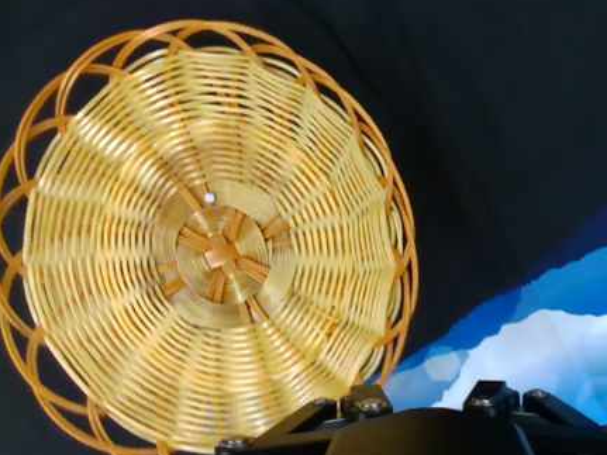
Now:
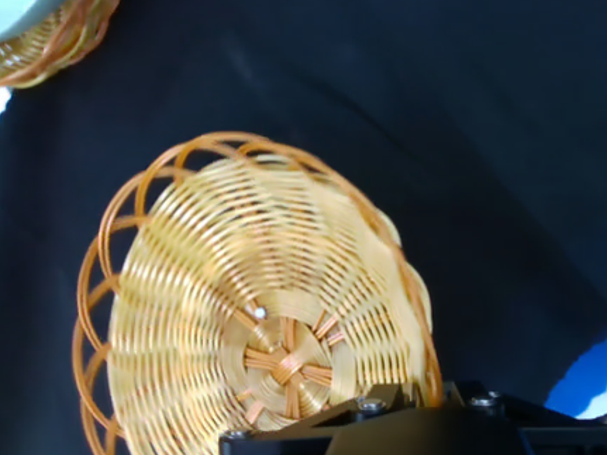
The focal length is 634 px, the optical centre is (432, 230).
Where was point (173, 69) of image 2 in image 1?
out of view
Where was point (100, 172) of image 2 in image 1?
[41, 25]
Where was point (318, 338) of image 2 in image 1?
[265, 237]
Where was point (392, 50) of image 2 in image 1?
out of view
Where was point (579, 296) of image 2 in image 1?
[496, 252]
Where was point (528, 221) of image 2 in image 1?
[468, 179]
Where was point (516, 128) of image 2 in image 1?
[476, 94]
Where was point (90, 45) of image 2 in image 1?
out of view
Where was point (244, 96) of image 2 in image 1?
out of view
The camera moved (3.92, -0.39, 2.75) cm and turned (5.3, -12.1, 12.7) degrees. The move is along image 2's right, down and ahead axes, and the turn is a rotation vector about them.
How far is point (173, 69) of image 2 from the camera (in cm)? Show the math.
Match in image 1: out of view, so can't triangulate
Estimated depth ≈ 35.4 cm
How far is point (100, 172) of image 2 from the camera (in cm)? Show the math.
Match in image 1: (41, 25)
Lens distortion: small
Corrected for the turn = (41, 25) rotated by (-5.3, 12.1, -12.7) degrees = (187, 171)
Parallax in x = 187 - 100 = 87 px
Pixels from centre = 187 - 432 = -245 px
Depth = (focal length · move right - pixels from centre · move ahead) / parallax = (634 · 3.92 - (-245) · 2.75) / 87 = (2485.28 - (-673.75)) / 87 = 3159.03 / 87 = 36.3 cm
